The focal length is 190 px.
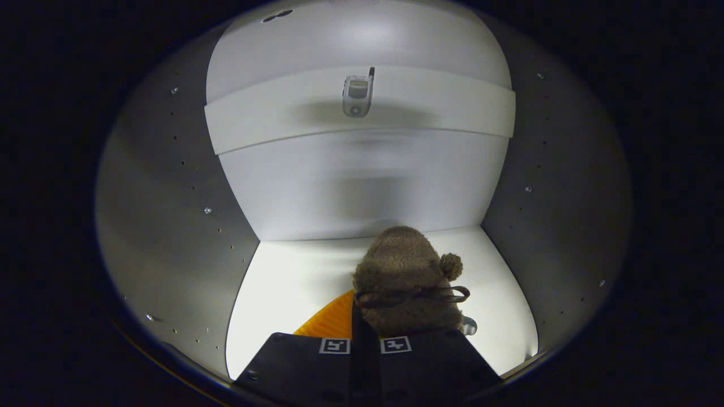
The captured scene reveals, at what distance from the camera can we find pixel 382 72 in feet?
0.37

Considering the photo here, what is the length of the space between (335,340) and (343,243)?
17.8cm

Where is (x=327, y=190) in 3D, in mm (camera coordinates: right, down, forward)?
(-42, -25, 193)

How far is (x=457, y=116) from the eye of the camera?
141mm

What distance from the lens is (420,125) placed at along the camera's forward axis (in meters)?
0.15

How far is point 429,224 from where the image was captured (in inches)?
9.36

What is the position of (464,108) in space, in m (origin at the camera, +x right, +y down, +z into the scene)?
(0.094, -0.114, 0.134)

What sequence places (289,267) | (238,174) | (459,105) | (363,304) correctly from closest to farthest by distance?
(363,304) < (459,105) < (238,174) < (289,267)

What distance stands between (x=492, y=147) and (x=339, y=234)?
8.86 inches

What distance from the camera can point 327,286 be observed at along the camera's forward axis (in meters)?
0.18

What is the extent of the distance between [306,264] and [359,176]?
135 mm

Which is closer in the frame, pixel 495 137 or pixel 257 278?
pixel 495 137

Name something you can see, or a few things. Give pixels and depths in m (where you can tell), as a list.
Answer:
- small metal fitting (469, 327): 0.127 m
- dark lace bow (416, 295)
- small pom-pom (451, 265)
- orange sole (334, 319): 0.092 m
- pale horizontal rail (453, 113): 0.139 m
- shoe cabinet (170, 186)

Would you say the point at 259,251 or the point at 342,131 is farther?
the point at 259,251

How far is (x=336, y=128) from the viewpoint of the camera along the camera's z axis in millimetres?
148

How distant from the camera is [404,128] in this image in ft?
0.49

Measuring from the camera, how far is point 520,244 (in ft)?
0.53

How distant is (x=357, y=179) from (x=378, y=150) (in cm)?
4.1
